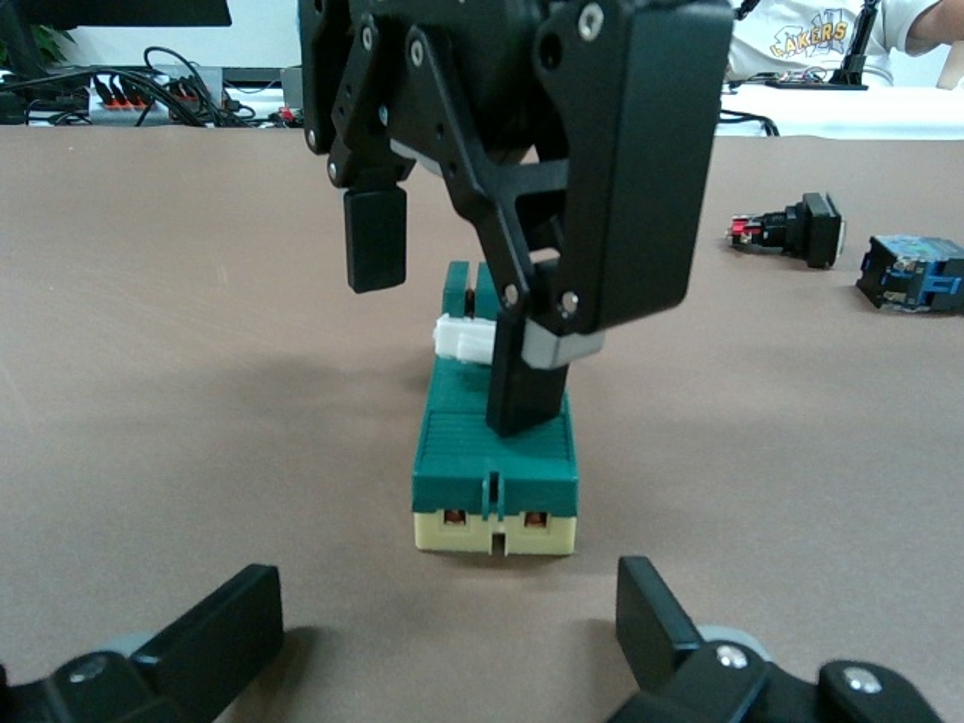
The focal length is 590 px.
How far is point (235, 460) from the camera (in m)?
0.192
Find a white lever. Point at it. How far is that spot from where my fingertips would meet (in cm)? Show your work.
Where the fingertips would meet: at (450, 588), depth ≈ 16.4 cm
White lever: at (470, 341), depth ≈ 16.8 cm
Ahead = object depth − fingertip depth = 16.8 − 16.4 = 0.4 cm
Right of the fingertips ≈ 0.6 cm
Down from the fingertips ≈ -7.0 cm
Straight-line distance = √(ahead² + right² + down²) = √(0.4² + 0.6² + (-7.0)²) = 7.0 cm
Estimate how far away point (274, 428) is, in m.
0.207
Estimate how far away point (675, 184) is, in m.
0.116
